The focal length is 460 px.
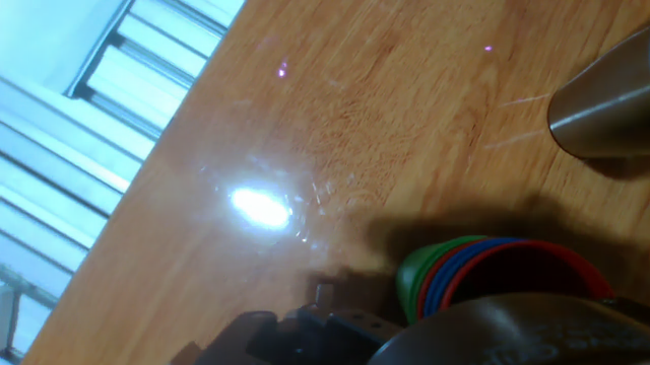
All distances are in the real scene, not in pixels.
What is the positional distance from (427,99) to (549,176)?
0.108m

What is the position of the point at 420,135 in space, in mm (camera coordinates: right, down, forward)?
(67, -37, 343)

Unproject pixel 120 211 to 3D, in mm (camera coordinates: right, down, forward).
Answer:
(-150, 19, 328)

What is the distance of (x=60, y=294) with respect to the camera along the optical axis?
322 millimetres

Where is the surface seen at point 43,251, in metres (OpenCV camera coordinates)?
(-0.203, 0.048, 0.325)

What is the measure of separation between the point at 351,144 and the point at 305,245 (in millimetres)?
82

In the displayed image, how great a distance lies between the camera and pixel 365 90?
0.344 metres

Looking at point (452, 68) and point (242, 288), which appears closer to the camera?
point (242, 288)

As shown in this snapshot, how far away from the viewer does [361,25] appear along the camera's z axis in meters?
0.349

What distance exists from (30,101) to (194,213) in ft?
0.473

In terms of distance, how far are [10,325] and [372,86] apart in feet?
0.999

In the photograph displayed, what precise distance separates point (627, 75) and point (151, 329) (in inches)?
13.17

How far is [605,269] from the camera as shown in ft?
1.117

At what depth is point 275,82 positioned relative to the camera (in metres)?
0.342

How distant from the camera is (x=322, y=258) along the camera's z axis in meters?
0.331

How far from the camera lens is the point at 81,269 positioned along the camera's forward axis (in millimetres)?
323

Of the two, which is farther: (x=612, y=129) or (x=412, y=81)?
(x=412, y=81)

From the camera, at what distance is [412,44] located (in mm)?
350

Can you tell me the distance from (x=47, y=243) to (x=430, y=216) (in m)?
0.274

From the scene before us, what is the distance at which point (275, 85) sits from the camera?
34.2 centimetres

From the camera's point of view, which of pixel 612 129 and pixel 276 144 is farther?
pixel 276 144
